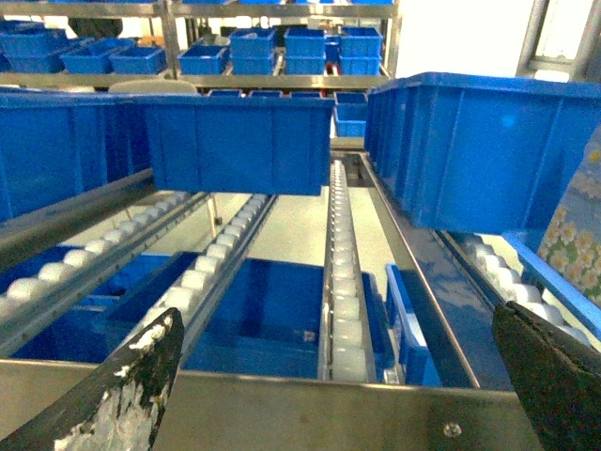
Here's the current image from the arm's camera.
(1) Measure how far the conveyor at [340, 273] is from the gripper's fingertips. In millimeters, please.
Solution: Around 326 mm to the conveyor at [340, 273].
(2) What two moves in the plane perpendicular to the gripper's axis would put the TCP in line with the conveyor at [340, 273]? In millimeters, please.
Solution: To line the gripper up with the conveyor at [340, 273] in its own frame, it should move 26 mm right and 184 mm down.
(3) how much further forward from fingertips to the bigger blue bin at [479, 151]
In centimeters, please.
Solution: Approx. 31.9 cm.
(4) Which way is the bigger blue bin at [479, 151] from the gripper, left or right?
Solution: That's right.
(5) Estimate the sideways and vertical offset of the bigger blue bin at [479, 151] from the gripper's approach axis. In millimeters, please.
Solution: Move the gripper 175 mm right and 60 mm down.
